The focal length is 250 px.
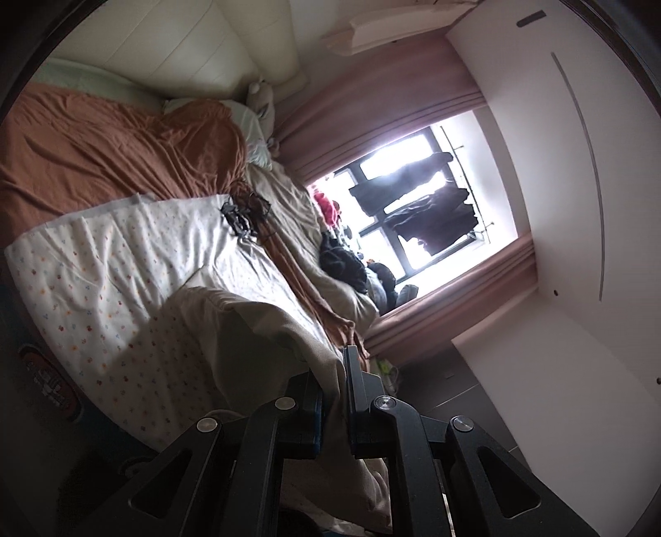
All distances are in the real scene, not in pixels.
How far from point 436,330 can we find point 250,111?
86.91 inches

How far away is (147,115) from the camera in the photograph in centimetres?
49.8

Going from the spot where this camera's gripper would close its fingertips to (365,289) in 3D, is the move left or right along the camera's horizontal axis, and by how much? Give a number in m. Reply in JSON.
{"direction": "right", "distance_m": 0.241}

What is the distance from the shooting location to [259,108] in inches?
41.69

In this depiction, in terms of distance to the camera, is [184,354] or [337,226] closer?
[184,354]

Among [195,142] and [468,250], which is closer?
[195,142]

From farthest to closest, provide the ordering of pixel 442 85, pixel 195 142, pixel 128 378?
pixel 442 85, pixel 195 142, pixel 128 378

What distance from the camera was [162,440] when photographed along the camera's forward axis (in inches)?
9.60

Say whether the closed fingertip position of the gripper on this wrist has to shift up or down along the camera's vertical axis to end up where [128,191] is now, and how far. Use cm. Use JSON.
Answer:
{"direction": "up", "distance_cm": 23.7}

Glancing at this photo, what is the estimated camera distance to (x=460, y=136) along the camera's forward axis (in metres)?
1.999

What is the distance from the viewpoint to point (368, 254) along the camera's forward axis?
298.5cm

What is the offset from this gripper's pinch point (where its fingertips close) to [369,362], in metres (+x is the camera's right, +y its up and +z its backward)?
(0.319, -0.602, -1.947)

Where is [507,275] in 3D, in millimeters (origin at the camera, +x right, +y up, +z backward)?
(1648, 112, -1976)

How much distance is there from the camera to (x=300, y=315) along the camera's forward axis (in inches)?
41.30

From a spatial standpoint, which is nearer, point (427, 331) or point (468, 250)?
point (427, 331)

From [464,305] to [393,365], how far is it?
2.850 ft

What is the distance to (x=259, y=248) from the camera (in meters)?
0.988

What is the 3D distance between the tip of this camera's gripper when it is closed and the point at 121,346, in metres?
0.324

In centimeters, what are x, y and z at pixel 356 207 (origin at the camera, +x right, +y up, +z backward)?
(26.3, 87.7, -269.1)

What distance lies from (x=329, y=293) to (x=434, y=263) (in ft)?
6.981

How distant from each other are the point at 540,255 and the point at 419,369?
167.4 cm

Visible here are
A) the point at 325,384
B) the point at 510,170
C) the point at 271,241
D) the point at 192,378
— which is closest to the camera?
the point at 325,384

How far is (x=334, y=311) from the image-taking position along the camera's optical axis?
1.430 meters

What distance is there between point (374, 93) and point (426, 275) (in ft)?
7.055

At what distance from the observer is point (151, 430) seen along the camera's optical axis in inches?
9.29

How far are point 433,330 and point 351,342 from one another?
1.127 m

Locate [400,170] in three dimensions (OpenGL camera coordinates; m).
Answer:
(0.601, 1.032, -2.015)
